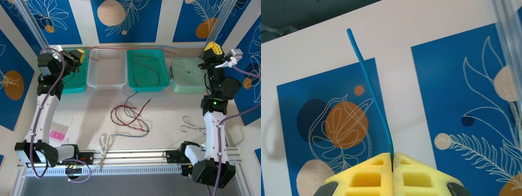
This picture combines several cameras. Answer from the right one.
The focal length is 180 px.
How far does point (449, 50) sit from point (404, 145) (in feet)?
1.059

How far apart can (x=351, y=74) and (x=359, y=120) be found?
0.160 m

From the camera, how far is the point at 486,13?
51.8cm

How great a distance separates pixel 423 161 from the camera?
0.543m

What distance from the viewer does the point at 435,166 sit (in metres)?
0.534

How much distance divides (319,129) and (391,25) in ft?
1.439

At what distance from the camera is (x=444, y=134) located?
0.532 m

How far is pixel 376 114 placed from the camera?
586mm

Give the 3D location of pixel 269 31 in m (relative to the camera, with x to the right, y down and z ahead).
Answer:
(-1.969, -1.074, 2.832)

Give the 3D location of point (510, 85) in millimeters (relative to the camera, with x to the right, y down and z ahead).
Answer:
(334, -34, 495)

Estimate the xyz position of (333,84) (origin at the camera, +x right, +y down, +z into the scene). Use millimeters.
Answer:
(-206, -47, 629)

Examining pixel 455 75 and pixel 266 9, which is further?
pixel 266 9

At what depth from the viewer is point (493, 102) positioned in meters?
0.504

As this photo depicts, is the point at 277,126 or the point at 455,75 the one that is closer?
the point at 455,75

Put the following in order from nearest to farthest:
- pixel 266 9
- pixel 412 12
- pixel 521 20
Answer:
pixel 521 20 → pixel 412 12 → pixel 266 9

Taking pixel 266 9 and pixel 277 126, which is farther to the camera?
pixel 266 9

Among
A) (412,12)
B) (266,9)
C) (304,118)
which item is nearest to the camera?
(412,12)

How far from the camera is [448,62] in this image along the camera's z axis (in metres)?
0.538

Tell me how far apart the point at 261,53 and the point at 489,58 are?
0.841 meters

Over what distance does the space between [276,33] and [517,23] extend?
3.374 m

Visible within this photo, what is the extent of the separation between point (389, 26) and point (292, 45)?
15.32 inches

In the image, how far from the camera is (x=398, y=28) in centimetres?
58.1

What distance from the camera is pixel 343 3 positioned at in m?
2.720
